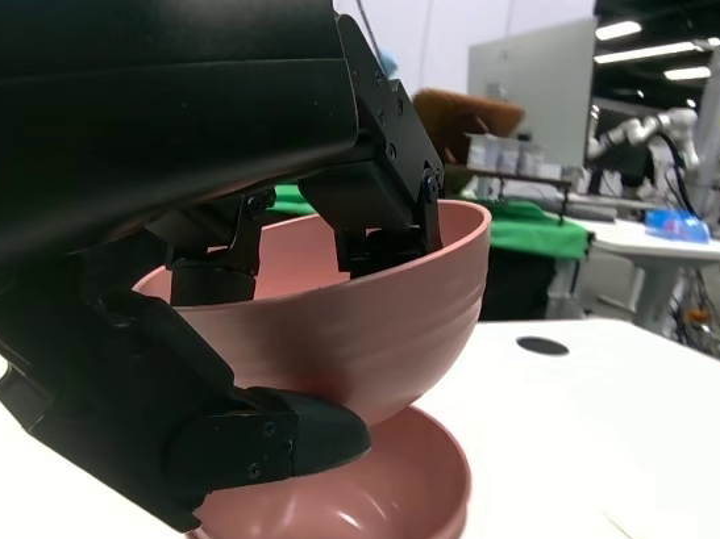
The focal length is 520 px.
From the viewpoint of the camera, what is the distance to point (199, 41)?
0.226ft

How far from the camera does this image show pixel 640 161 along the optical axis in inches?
100.13

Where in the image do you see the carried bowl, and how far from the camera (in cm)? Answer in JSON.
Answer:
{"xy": [374, 325], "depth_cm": 13.0}

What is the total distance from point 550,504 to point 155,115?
0.325 metres

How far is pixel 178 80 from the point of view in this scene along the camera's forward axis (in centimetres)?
6.7

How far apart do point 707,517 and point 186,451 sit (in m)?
0.343

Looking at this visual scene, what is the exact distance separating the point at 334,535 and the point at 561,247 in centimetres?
88.0

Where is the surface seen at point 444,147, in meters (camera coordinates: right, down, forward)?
(0.185, -0.266, 1.147)

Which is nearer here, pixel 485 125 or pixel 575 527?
pixel 575 527

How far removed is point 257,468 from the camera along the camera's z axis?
0.108 metres

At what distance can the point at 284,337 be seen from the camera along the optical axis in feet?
0.417

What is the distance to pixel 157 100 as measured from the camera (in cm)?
6.5

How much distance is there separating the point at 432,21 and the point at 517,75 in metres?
0.817

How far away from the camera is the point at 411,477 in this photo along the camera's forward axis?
0.832 ft

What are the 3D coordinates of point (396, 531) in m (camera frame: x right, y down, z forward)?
(0.018, 0.125, 0.244)

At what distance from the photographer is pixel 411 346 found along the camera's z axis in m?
0.139

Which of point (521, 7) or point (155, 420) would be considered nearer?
point (155, 420)

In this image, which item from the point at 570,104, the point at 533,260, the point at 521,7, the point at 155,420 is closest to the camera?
the point at 155,420
